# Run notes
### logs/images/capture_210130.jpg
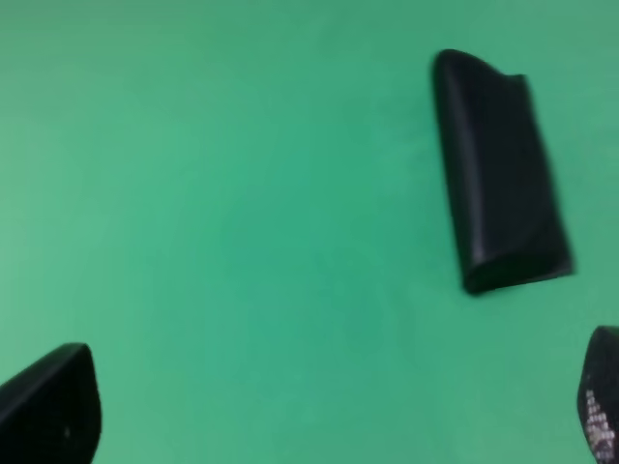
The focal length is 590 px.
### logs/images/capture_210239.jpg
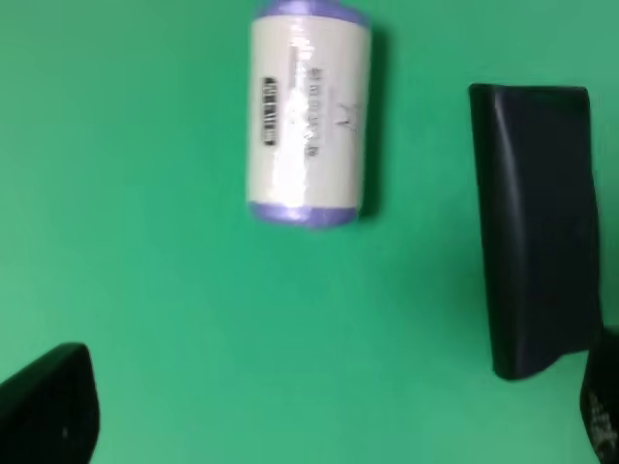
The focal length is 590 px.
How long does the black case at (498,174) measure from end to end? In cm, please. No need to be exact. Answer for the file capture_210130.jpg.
15 cm
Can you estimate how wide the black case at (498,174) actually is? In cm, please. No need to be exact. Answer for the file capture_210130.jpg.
6 cm
